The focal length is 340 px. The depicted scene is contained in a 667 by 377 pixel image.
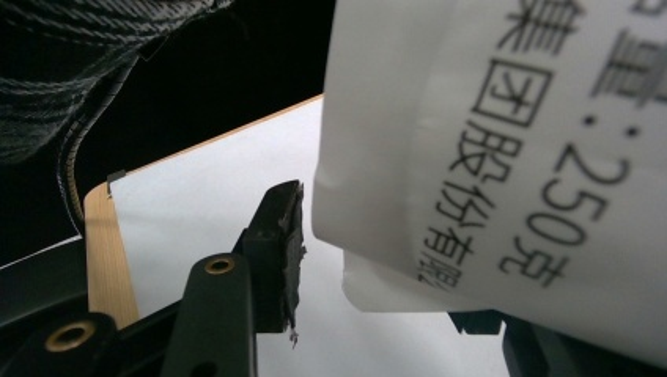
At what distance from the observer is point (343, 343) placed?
0.19 meters

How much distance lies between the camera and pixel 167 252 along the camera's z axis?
0.27 meters

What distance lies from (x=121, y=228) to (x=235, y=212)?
105 millimetres

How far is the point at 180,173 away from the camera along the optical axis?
1.179 feet

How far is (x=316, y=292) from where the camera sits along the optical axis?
8.64 inches

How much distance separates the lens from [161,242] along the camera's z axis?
0.28 m

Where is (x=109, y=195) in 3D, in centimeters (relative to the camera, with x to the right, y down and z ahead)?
(-23.9, 0.8, 36.3)

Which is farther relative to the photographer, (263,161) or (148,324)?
(263,161)

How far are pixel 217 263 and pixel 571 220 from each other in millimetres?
65

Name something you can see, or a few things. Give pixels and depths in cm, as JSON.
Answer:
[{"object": "printed white wall", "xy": [486, 157], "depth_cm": 4.7}]

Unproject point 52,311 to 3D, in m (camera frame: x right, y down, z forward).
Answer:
(-0.240, 0.106, 0.291)

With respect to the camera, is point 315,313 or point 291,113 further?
point 291,113

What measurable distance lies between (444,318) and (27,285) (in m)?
0.36

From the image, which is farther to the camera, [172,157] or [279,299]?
[172,157]

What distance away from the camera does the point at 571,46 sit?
4.0 cm

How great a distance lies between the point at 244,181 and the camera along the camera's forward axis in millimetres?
330

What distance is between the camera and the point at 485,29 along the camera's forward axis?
0.143ft

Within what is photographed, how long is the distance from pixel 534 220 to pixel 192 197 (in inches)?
12.55
